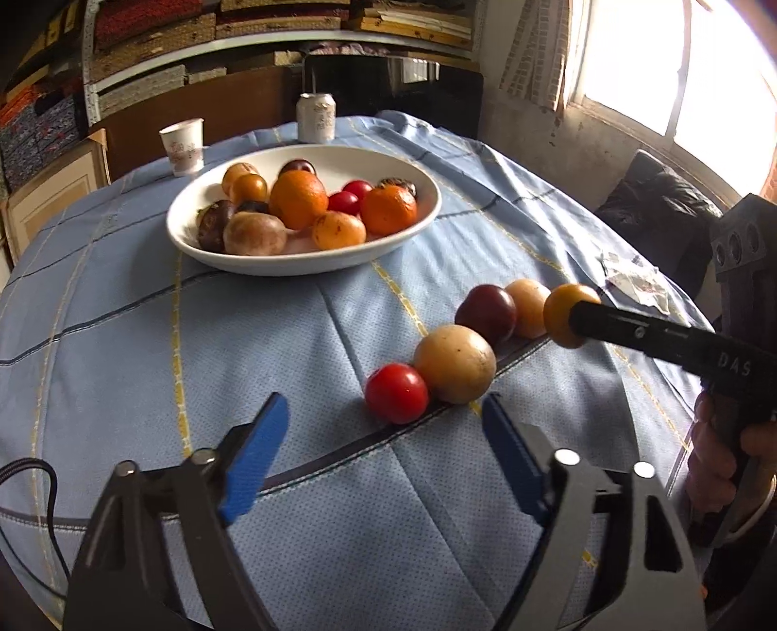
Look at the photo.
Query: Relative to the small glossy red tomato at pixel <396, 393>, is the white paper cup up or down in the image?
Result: up
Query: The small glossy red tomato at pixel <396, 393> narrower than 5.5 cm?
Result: yes
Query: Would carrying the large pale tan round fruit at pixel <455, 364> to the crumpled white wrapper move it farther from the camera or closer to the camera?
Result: farther
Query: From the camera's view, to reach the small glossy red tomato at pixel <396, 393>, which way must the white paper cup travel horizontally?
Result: right
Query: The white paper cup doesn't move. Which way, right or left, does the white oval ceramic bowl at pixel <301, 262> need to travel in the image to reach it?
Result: left
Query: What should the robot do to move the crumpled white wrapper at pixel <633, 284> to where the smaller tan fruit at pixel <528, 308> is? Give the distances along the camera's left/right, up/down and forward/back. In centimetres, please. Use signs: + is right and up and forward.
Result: -19.4, -3.4, -7.4
